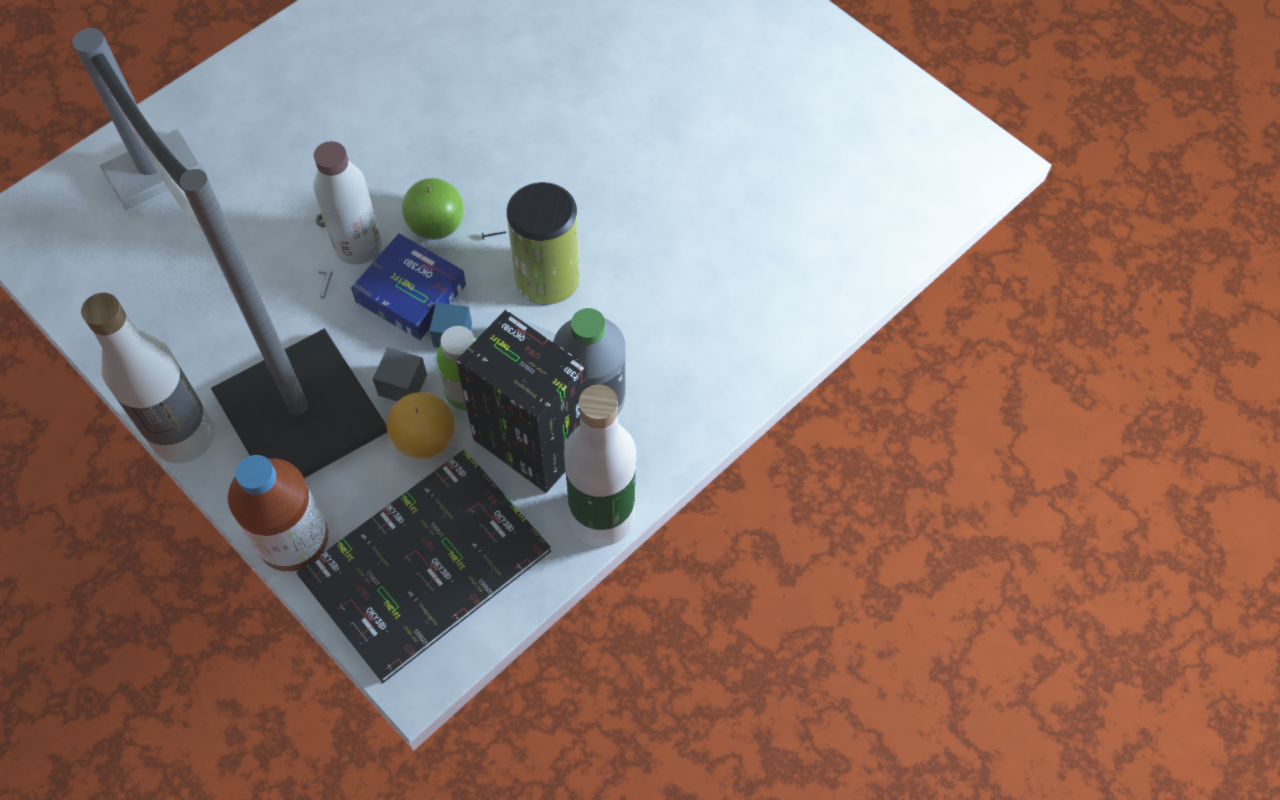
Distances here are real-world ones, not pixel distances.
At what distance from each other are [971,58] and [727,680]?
1.235 metres

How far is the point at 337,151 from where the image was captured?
1266 millimetres

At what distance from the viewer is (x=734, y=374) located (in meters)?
1.333

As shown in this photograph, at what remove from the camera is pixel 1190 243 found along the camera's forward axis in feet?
7.490

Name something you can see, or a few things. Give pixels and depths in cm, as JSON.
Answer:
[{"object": "box", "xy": [408, 285], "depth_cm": 134.1}]

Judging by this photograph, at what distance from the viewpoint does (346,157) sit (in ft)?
4.156

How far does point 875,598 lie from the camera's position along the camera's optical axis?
1991 mm

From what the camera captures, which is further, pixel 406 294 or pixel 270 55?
pixel 270 55

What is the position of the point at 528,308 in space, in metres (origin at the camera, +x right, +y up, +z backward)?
(-0.111, 0.091, -1.365)

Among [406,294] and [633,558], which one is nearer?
[406,294]

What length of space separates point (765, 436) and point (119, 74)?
1.125 m

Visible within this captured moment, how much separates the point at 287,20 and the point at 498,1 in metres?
0.237

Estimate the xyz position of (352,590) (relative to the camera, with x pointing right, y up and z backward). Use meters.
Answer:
(-0.256, -0.169, -1.216)

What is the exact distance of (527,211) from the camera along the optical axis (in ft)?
4.169

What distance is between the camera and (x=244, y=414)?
1290 mm

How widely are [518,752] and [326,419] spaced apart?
0.766 m

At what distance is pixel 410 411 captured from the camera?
1.246 metres

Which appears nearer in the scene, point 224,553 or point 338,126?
point 338,126
